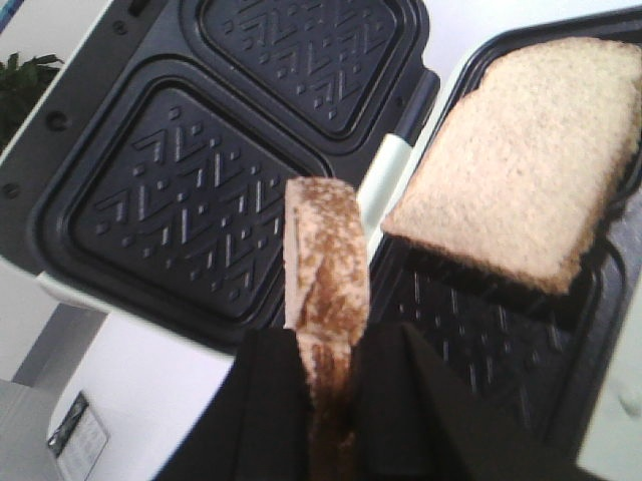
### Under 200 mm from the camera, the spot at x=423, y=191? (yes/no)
No.

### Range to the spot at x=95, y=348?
~651 mm.

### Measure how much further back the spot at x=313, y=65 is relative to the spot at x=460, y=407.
~204 mm.

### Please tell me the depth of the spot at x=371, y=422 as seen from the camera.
~90 mm.

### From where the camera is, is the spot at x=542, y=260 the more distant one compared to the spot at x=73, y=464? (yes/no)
No.

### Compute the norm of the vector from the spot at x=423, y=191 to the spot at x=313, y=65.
~99 mm.

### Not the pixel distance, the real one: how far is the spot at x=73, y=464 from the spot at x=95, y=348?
~154 mm.

